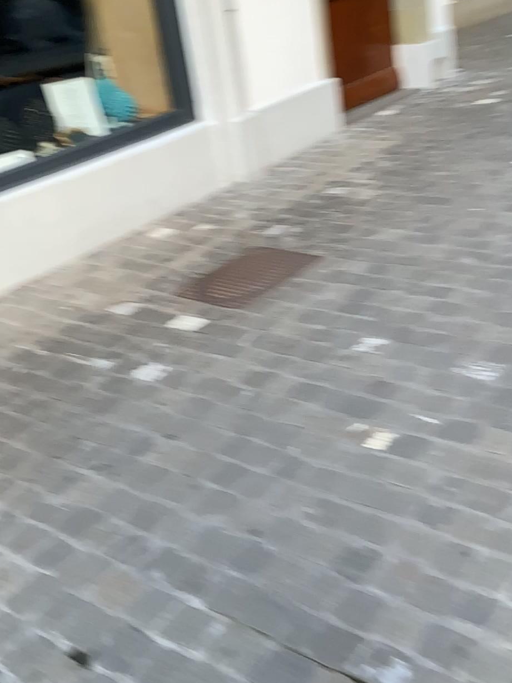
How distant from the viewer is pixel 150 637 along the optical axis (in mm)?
1809

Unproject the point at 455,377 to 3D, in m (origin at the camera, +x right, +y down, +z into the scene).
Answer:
(0.57, 0.10, 2.53)

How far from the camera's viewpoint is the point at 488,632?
1.70 metres

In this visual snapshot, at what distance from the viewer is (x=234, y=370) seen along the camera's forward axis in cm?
278

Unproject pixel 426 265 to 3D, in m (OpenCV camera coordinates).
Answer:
(0.63, -0.28, 3.27)

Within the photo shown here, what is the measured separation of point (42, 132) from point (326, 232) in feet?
4.94

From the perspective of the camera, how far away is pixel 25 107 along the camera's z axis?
4.31m

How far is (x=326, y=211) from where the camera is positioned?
3972 mm

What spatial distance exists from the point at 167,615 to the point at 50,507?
53 cm

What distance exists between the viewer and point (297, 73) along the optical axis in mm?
4812

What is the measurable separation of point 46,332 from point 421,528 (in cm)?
169

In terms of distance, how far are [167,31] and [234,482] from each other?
2.75m

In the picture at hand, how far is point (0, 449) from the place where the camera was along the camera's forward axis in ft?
8.25

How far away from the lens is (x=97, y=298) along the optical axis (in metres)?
3.40

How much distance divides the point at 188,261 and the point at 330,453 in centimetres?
154

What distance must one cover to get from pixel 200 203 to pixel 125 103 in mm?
702

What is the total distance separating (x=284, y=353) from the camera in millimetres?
2827

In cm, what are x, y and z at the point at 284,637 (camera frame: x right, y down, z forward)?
(6, 57, 177)
